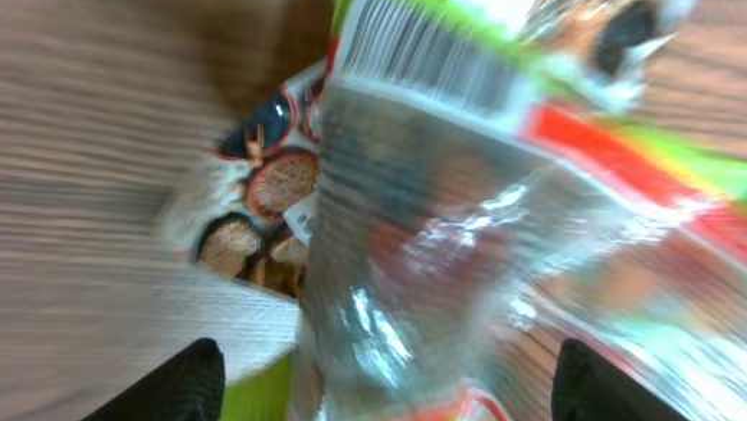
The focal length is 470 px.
* **sideways move to the food packet located at x=682, y=263:** 135 mm to the right
* **the food packet located at x=682, y=263 along-axis offset from the jaw tips:** 103 mm
